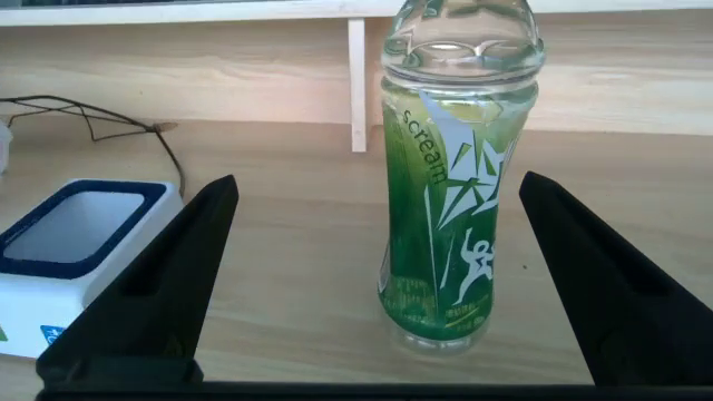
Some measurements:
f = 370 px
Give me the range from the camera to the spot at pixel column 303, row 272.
0.305 metres.
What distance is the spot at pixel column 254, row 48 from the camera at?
0.559 metres.
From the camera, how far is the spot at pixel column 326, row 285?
0.291 metres.
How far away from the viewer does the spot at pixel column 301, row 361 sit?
0.235 metres.
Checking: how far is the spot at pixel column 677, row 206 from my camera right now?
0.355 metres.
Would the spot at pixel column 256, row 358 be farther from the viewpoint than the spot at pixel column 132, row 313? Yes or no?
Yes.
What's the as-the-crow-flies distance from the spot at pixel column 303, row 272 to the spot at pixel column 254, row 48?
0.400 metres.
